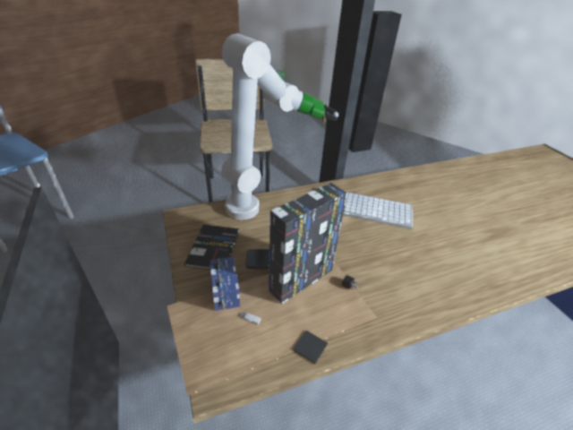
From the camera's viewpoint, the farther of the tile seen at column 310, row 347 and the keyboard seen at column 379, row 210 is the keyboard.
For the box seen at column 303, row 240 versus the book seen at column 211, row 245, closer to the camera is the box.
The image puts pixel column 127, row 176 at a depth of 255.9 cm.
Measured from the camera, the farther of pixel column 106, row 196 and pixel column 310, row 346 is pixel column 106, row 196.
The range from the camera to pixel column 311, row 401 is 138.4 cm.
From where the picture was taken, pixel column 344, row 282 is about 94.1 cm away.
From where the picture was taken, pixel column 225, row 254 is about 102.0 cm away.
